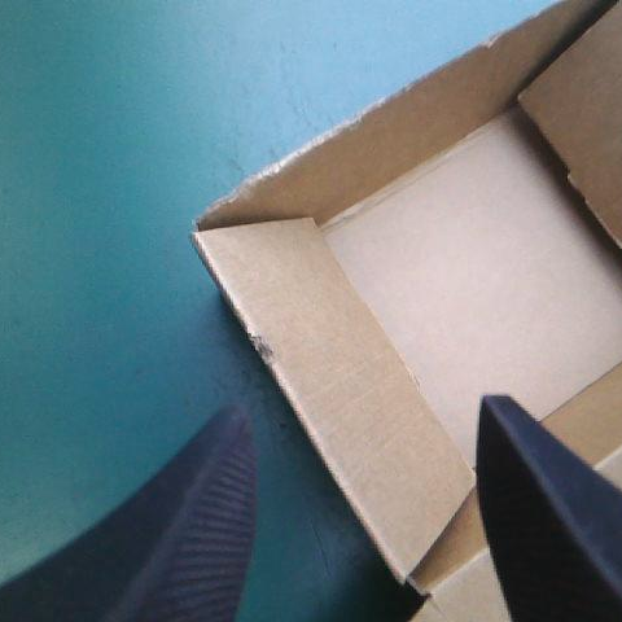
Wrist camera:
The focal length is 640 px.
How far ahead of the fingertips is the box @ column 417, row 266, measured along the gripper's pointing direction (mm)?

around 296 mm

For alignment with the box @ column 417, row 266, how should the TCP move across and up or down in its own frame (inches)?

1.6 in right and 2.7 in down

